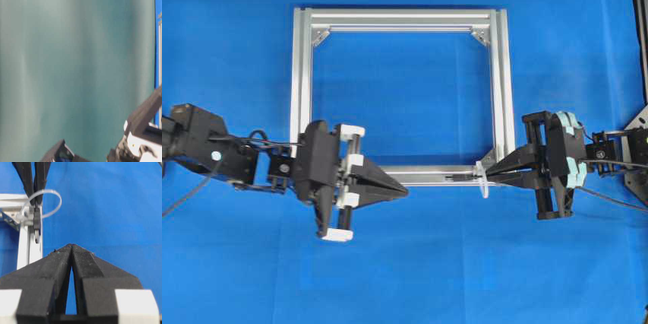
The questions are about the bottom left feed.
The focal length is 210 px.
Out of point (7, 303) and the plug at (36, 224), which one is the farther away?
The plug at (36, 224), by depth.

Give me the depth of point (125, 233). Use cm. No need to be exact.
It's roughly 33 centimetres from the lens.

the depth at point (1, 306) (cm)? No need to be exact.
Approximately 6 centimetres.

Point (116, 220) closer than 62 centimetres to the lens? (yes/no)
Yes.

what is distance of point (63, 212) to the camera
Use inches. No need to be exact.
That's 14 inches.

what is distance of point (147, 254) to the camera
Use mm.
It's roughly 309 millimetres from the lens.

